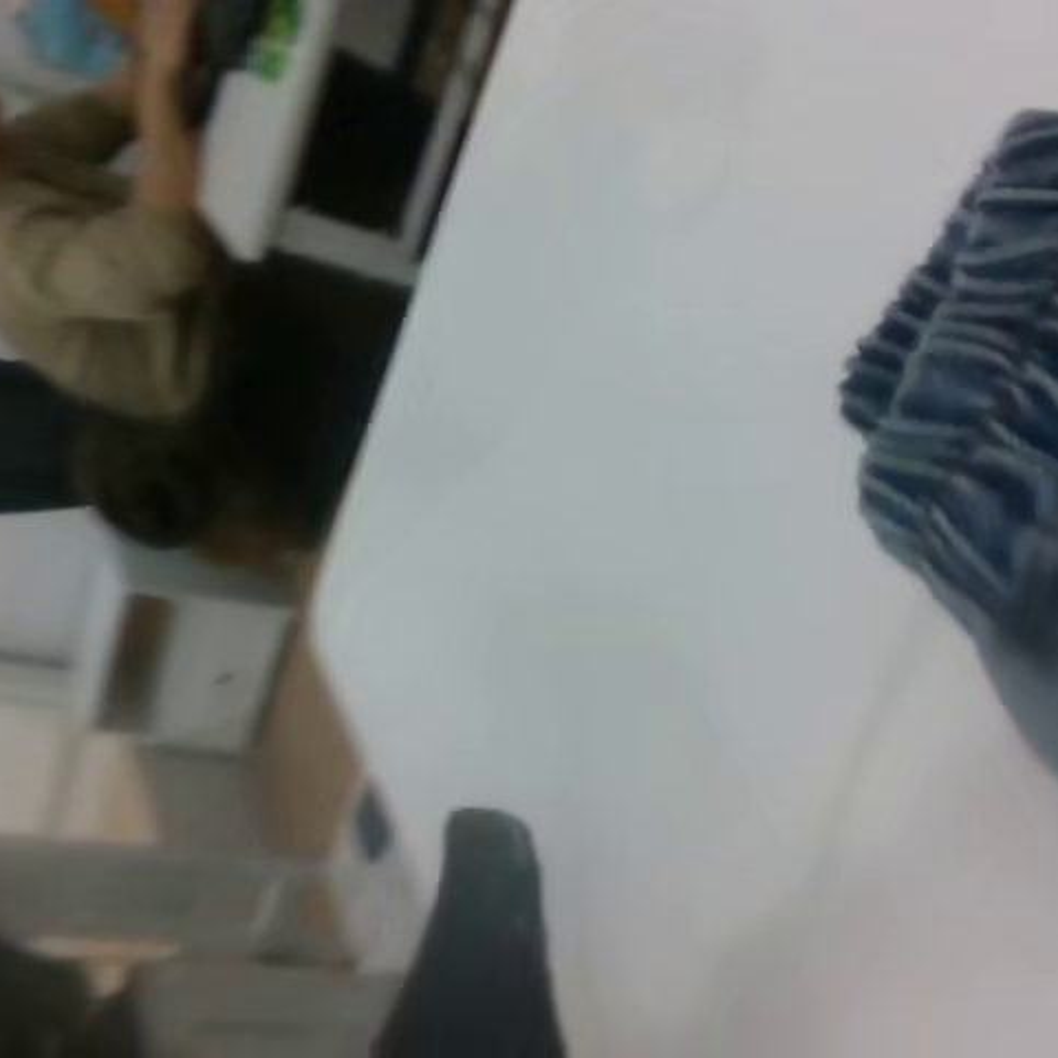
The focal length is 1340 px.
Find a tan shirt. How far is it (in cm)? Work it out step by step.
Position in the image: (100, 285)
Endpoints: (12, 176), (210, 374)
Apparent size = √((210 − 12)² + (374 − 176)²) = 280 px
Actual size ≈ 34.9 cm
Distance = focal length × actual size / apparent size = 1340 × 34.9 / 280 = 167.0 cm
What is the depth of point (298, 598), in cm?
270.5
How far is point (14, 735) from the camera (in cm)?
291.2
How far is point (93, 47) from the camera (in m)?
2.14
